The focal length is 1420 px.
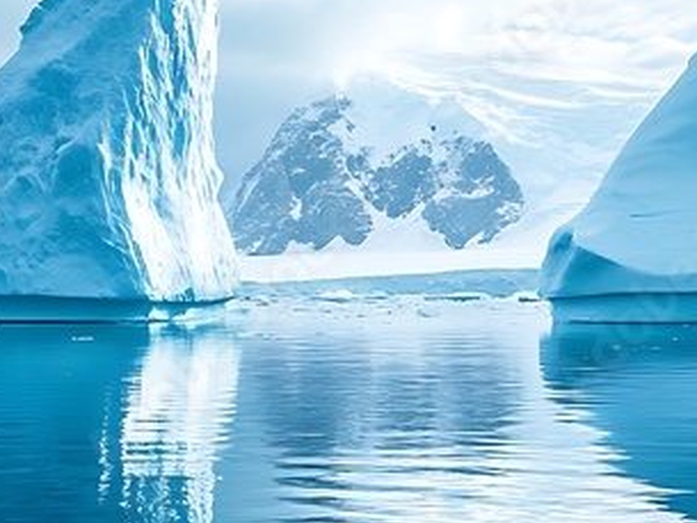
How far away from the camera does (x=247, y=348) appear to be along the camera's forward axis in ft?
98.1

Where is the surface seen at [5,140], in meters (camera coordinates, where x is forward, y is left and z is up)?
(36.13, 8.58, 3.06)

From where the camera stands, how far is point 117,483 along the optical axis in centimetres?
963

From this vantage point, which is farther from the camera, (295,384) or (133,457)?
(295,384)

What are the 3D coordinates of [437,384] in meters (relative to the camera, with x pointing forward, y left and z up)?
(18.59, -1.18, -1.61)

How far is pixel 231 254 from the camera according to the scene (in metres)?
44.5

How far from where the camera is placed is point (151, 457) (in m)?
11.0

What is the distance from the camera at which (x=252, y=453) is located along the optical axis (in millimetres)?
11350

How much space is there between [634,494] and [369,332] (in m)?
29.1

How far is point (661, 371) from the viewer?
1995 cm

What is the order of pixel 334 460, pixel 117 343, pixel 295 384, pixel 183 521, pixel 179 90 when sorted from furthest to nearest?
pixel 179 90 > pixel 117 343 > pixel 295 384 > pixel 334 460 > pixel 183 521

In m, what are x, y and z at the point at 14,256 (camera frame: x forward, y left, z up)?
(35.71, 8.23, 0.13)

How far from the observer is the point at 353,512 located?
8.36 m

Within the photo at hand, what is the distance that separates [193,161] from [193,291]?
3.74m

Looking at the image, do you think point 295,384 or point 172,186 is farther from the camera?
point 172,186

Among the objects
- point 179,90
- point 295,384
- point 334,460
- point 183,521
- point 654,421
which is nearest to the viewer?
point 183,521

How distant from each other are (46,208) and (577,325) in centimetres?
1372

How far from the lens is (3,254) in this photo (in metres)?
35.8

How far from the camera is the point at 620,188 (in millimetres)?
34058

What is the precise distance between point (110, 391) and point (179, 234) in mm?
21173

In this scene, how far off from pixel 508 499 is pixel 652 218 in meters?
24.7

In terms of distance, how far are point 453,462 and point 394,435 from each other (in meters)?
2.08

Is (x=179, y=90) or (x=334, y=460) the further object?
(x=179, y=90)
